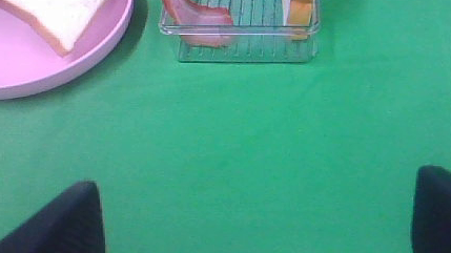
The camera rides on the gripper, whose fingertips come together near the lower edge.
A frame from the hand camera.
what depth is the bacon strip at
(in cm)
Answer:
47cm
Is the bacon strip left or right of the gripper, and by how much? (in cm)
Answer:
left by 5cm
